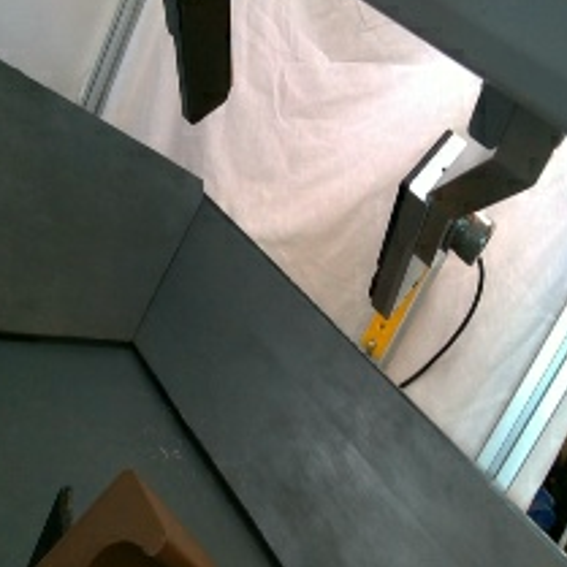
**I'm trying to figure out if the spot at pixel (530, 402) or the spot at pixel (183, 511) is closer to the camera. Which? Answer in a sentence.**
The nearer to the camera, of the spot at pixel (530, 402) and the spot at pixel (183, 511), is the spot at pixel (183, 511).

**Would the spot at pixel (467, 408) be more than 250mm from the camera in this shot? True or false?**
true

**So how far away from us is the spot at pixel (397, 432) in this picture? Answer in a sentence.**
The distance between the camera and the spot at pixel (397, 432) comes out to 470mm.

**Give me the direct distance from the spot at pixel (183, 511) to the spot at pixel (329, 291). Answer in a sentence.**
As the crow flies, the spot at pixel (183, 511) to the spot at pixel (329, 291) is 334mm.

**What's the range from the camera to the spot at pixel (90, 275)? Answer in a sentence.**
The distance from the camera to the spot at pixel (90, 275) is 471mm.

